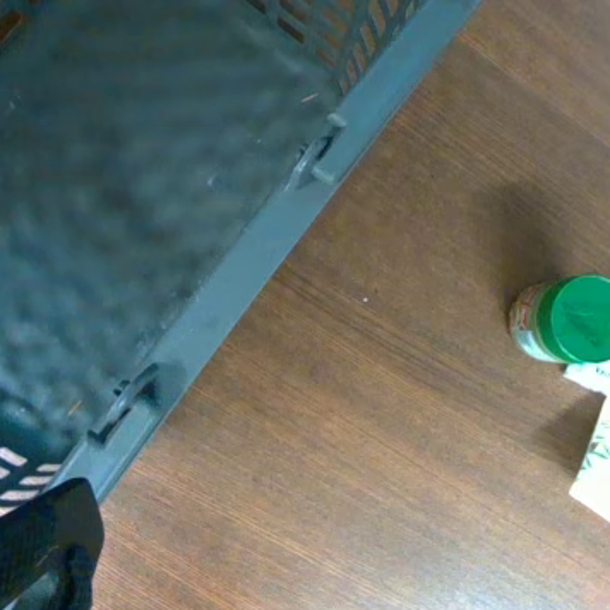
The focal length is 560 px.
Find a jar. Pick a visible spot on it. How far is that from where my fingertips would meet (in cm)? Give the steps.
Where the fingertips would meet: at (373, 506), depth ~ 9.5 cm
Jar: at (573, 317), depth ~ 40.6 cm
Ahead = object depth - fingertip depth = 40.6 - 9.5 = 31.1 cm
Right of the fingertips ~ 14.3 cm
Down from the fingertips ~ -2.8 cm
Straight-line distance = sqrt(ahead**2 + right**2 + down**2) = sqrt(31.1**2 + 14.3**2 + (-2.8)**2) = 34.3 cm
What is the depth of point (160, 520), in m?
0.433
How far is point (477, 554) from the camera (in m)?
0.472
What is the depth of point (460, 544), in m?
0.470
